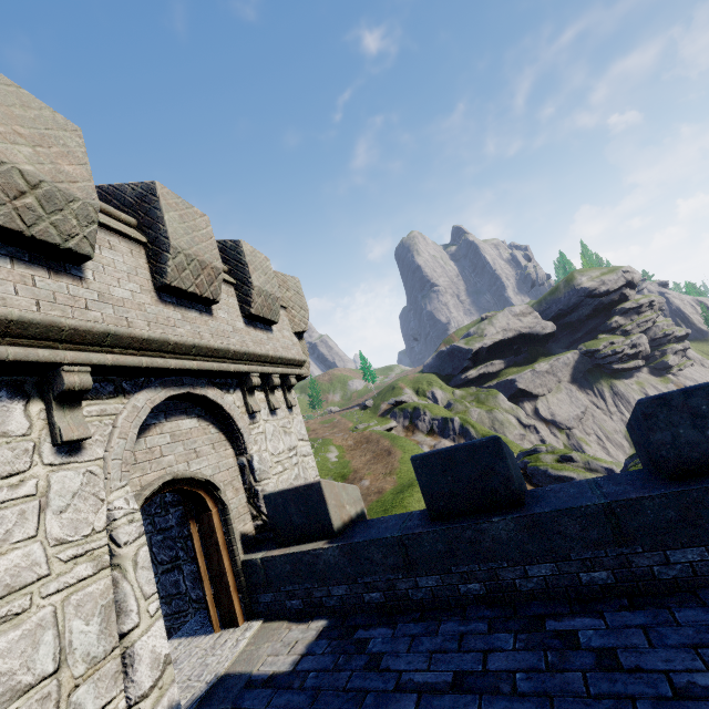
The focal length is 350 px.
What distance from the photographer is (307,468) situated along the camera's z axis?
9.70m

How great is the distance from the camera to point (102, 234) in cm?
505

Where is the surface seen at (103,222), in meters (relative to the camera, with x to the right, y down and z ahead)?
(-3.57, -1.88, 5.04)

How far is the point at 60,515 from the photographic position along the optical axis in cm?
382

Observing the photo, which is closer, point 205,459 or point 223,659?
point 223,659

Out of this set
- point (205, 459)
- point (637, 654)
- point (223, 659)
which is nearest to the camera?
point (637, 654)

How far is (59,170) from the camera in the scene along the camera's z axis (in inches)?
161

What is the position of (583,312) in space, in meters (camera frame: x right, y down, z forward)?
(47.67, -8.66, 73.88)

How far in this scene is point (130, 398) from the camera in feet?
16.9

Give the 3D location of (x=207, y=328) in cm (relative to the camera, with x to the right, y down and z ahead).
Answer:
(-277, -49, 668)

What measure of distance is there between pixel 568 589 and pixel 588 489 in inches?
49.1

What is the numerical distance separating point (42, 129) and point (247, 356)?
4.69 m

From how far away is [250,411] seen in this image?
7812 millimetres

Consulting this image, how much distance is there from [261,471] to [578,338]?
86.1 meters

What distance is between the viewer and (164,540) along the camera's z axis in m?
9.54

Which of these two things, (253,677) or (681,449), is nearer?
(681,449)

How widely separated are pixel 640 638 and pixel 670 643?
234 mm

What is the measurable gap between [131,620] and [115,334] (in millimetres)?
3387

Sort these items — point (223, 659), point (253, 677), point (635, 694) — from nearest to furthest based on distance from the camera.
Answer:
point (635, 694) → point (253, 677) → point (223, 659)

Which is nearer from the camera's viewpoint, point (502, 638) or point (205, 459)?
point (502, 638)

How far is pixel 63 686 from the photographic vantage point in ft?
11.1

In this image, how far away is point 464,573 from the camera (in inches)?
190

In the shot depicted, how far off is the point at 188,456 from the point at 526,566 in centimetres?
550
